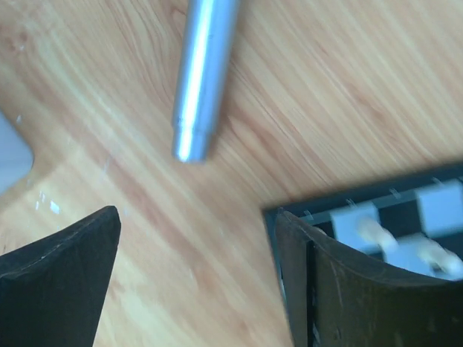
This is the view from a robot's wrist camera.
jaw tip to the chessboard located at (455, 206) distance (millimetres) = 198
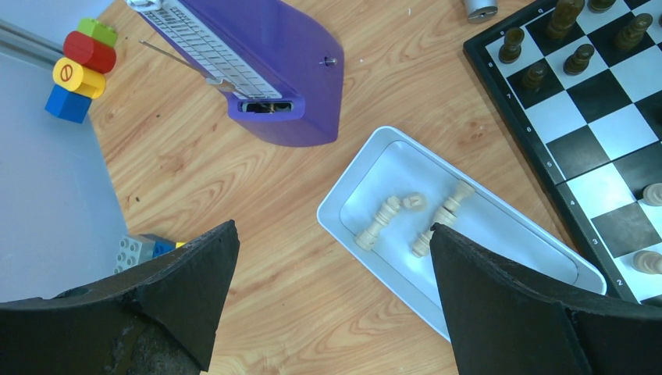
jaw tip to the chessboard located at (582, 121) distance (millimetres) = 228
